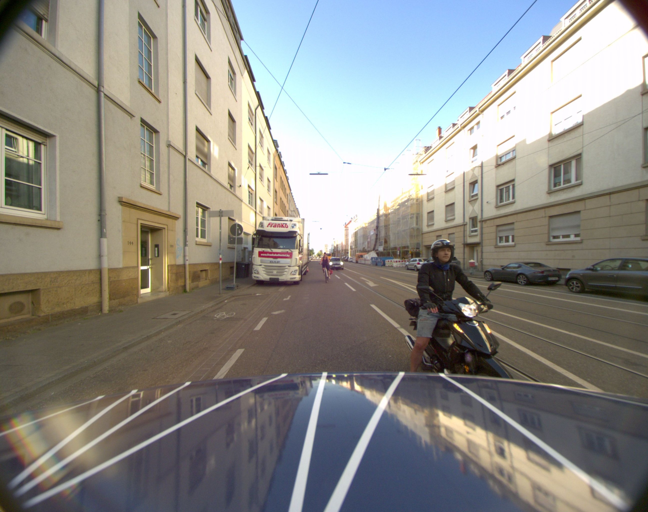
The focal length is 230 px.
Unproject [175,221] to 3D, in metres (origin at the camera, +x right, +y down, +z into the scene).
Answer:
(-5.55, -1.37, 8.42)

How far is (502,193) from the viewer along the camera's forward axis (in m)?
19.8

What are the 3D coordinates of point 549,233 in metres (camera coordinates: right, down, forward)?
(14.20, -1.57, 14.40)

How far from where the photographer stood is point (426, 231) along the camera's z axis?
97.8ft

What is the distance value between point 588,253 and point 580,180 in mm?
4215

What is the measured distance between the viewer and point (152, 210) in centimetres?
745

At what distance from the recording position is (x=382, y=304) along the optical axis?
7.63 metres

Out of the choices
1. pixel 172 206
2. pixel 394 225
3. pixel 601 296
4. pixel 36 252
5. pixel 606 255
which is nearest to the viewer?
pixel 36 252

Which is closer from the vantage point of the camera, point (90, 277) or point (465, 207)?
point (90, 277)

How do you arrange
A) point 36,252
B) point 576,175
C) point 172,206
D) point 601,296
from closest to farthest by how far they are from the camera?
point 36,252 → point 172,206 → point 601,296 → point 576,175

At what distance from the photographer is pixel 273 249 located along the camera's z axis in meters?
11.5

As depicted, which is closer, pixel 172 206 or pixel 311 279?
pixel 172 206

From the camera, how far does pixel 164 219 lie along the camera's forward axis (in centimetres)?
785

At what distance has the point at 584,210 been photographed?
40.9 feet

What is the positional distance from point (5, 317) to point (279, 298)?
6435mm

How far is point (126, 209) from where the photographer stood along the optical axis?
627cm

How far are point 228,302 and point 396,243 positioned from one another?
32046 mm

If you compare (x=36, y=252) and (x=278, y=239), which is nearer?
(x=36, y=252)

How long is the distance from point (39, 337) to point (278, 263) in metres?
7.85

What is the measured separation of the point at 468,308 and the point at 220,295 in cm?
898

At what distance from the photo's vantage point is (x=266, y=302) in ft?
27.4

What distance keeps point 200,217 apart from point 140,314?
630 cm

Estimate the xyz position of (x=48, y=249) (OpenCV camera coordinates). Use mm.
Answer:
(-5471, -182, 4502)
